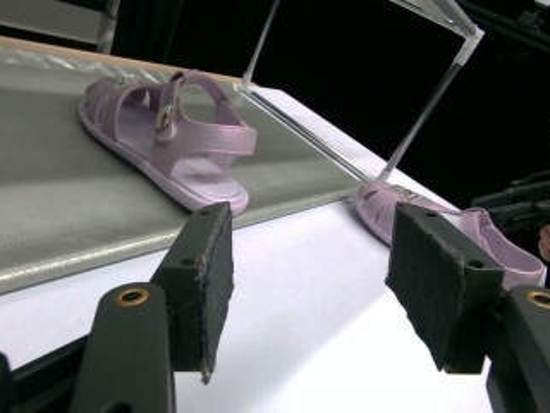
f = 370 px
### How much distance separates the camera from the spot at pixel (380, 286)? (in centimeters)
28.7 cm

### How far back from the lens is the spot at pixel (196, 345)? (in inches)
3.0 in

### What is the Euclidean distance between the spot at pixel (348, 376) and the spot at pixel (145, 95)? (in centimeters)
27.9 cm

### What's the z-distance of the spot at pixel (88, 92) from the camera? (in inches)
11.5 in

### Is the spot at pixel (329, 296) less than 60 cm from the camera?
yep

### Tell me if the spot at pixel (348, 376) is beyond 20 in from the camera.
nope

